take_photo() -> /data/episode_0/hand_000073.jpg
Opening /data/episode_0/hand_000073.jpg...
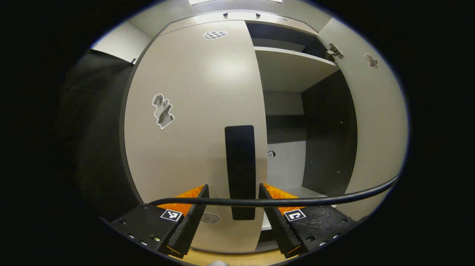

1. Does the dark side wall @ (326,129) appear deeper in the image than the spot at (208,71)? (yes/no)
Yes.
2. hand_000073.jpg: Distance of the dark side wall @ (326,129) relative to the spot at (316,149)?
Approximately 97 mm.
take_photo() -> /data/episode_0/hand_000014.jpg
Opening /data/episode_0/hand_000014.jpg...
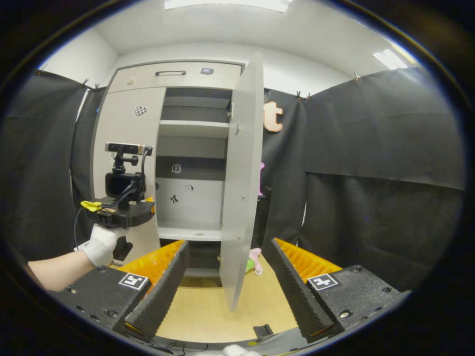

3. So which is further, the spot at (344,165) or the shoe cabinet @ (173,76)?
The spot at (344,165).
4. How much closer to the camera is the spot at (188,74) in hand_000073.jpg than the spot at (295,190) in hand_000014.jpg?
1086 mm.
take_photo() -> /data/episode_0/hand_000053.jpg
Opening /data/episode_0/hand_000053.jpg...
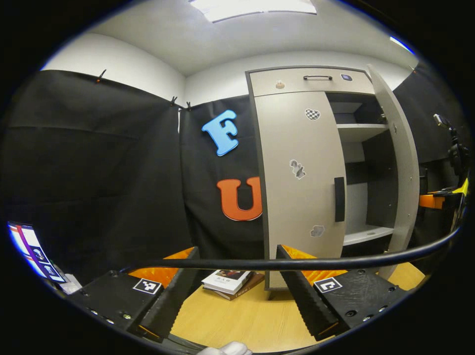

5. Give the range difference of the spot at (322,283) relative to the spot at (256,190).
Approximately -945 mm.
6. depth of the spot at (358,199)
Approximately 625 mm.
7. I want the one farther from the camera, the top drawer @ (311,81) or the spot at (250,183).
The spot at (250,183).
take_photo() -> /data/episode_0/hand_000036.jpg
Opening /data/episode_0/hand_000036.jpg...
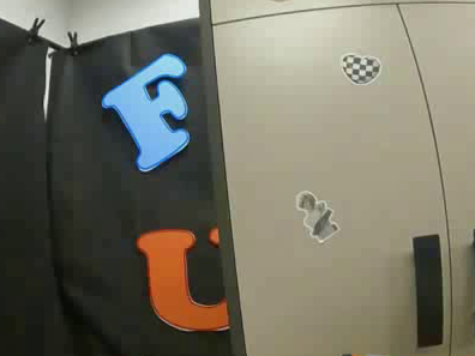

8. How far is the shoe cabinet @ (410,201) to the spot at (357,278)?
Approximately 115 mm.
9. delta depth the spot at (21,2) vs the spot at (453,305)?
Approximately 950 mm.
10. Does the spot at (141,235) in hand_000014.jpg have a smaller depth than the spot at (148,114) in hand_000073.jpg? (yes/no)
No.
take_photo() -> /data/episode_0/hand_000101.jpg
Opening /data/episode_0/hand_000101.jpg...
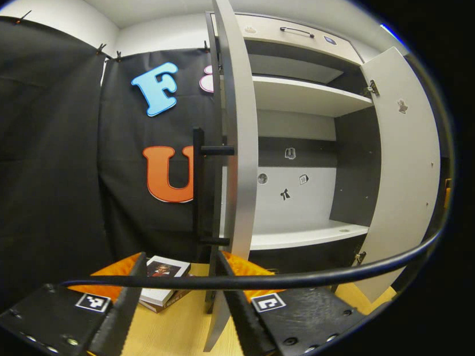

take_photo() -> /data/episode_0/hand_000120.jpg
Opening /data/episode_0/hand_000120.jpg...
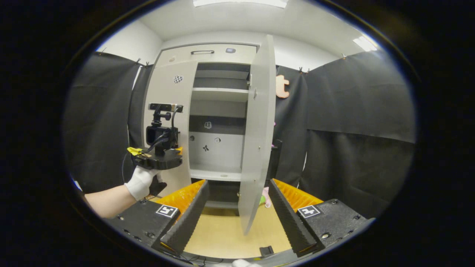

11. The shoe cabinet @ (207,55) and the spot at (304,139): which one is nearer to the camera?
The shoe cabinet @ (207,55).
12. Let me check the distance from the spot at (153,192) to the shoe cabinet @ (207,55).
Approximately 647 mm.
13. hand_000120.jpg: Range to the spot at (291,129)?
Approximately 1131 mm.
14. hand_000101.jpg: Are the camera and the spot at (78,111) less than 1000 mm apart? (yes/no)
Yes.
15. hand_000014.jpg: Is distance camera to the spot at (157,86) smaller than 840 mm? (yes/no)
Yes.
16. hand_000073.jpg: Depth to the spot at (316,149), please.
Approximately 362 mm.
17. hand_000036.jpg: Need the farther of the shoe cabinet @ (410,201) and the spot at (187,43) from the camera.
The spot at (187,43).
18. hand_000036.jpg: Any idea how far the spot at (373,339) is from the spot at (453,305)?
Approximately 104 mm.
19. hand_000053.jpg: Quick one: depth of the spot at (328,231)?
Approximately 410 mm.
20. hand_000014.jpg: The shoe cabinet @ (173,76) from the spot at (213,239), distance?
Approximately 744 mm.
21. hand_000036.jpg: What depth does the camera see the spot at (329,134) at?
Approximately 428 mm.
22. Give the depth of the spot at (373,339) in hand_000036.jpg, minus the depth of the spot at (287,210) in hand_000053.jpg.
-63 mm.
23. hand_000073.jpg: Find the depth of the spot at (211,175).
Approximately 156 mm.
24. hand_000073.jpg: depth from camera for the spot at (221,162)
Approximately 156 mm.
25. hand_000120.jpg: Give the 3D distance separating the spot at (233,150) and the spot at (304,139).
Approximately 800 mm.
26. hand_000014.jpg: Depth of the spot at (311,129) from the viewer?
Approximately 1165 mm.
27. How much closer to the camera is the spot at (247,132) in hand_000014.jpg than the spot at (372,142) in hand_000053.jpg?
217 mm.
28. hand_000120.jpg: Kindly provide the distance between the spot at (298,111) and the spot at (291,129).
Approximately 236 mm.
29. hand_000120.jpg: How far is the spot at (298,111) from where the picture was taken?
Approximately 1111 mm.
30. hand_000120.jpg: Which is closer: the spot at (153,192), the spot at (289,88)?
The spot at (153,192).
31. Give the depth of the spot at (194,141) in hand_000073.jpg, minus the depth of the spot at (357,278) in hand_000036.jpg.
-245 mm.
